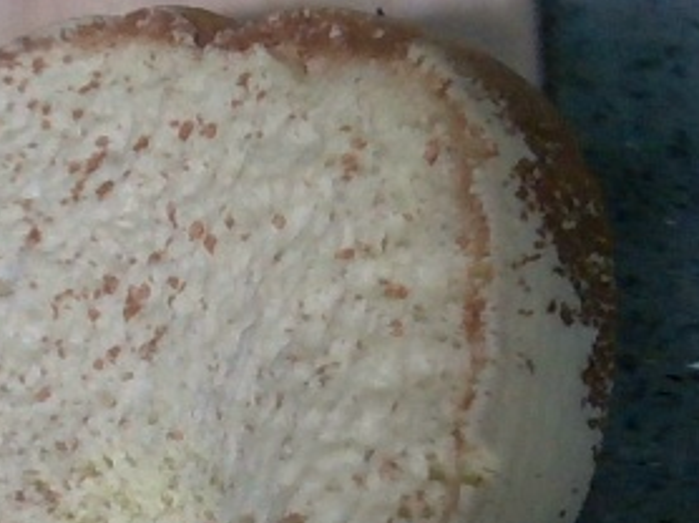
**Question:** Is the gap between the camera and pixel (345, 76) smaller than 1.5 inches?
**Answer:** No

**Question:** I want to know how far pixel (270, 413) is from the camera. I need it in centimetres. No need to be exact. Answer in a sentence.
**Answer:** Measured from the camera, pixel (270, 413) is 8 centimetres away.

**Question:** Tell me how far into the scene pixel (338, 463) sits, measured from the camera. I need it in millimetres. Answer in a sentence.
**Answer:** From the viewpoint of this photo, pixel (338, 463) is 76 millimetres away.

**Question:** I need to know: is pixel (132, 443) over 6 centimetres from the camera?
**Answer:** Yes

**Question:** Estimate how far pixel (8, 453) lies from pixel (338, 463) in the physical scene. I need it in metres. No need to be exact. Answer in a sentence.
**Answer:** Pixel (8, 453) lies at a distance from pixel (338, 463) of about 0.06 metres.

